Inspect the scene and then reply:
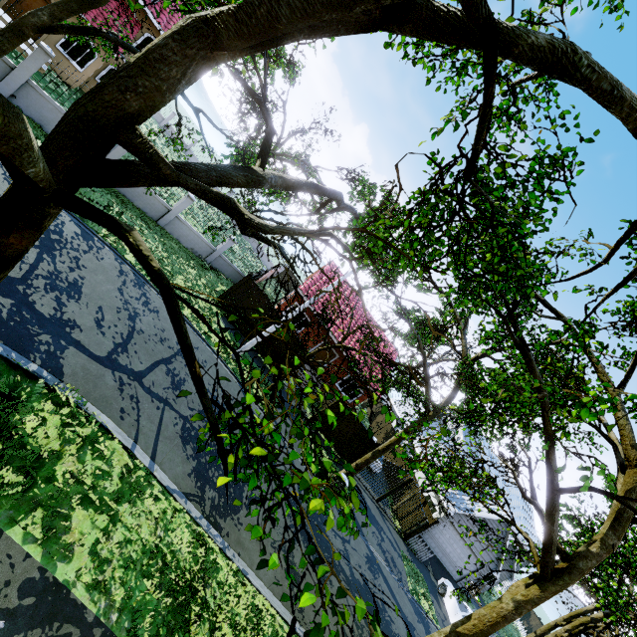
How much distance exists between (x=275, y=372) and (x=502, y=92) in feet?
24.6

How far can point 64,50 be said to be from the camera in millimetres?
17406

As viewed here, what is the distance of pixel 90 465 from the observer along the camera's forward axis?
6.53 meters

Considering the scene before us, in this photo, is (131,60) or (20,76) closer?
(131,60)

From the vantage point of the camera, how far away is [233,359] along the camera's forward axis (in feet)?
50.4

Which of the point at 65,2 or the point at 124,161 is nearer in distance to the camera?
the point at 124,161

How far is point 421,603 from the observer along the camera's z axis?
17406mm

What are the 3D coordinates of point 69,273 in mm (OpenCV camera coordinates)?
(-7394, -1343, 9445)

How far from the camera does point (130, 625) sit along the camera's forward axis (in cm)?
539

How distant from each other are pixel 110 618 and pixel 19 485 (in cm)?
266

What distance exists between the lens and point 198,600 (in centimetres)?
671

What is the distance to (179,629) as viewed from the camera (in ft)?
19.8

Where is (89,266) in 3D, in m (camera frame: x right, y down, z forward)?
(-7.54, -1.72, 10.46)

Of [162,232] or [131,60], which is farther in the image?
[162,232]

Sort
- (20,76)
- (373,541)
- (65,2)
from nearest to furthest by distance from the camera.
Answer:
(65,2)
(20,76)
(373,541)

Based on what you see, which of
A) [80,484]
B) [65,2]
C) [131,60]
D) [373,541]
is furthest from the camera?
[373,541]

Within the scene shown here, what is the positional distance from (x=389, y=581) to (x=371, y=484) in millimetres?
5369

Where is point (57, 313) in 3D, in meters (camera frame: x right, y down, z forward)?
(-6.72, -0.14, 8.19)

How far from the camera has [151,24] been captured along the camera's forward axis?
768 inches

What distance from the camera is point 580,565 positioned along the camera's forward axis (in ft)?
24.5

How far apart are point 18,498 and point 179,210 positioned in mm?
15730

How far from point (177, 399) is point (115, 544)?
464cm

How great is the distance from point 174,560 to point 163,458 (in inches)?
92.6
